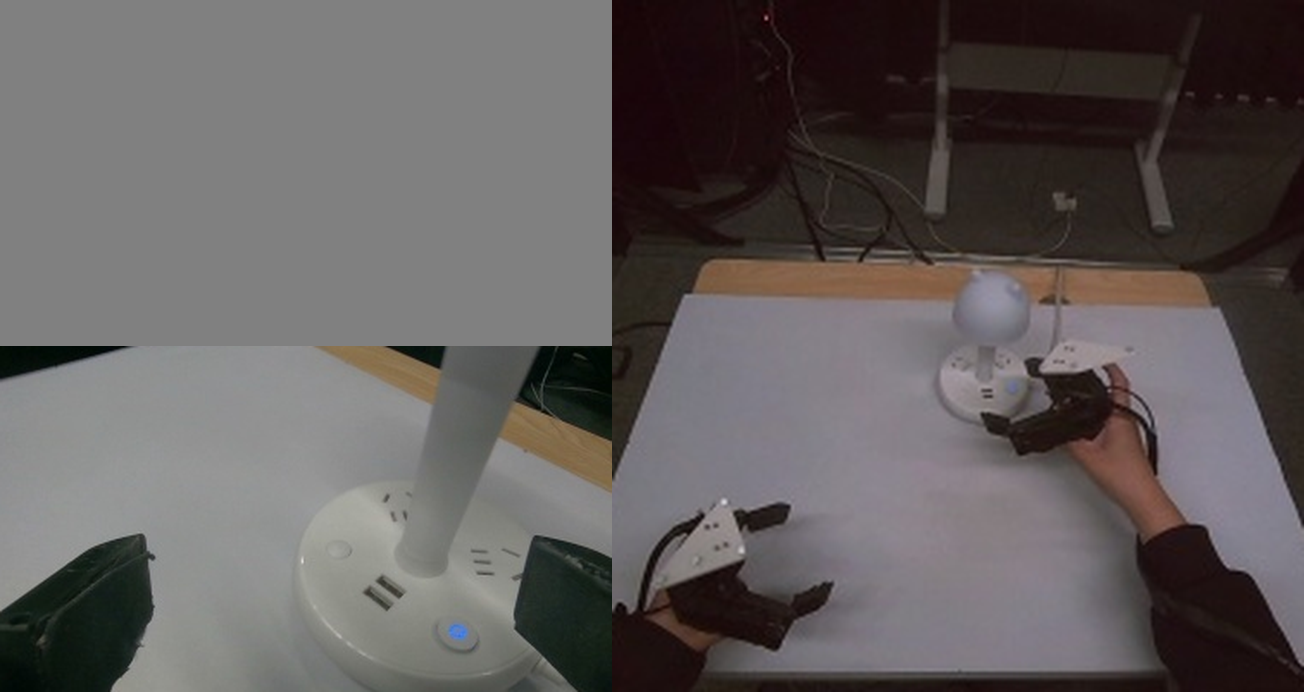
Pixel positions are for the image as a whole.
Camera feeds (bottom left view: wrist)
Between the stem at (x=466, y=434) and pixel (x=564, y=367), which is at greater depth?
Pixel (x=564, y=367) is the farther one.
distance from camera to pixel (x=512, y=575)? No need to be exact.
168 mm.
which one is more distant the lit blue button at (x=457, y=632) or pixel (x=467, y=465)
My answer is the lit blue button at (x=457, y=632).
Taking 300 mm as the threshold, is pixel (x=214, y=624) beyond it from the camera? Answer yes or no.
No.
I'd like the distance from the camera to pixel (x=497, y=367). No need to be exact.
Close to 103 mm.
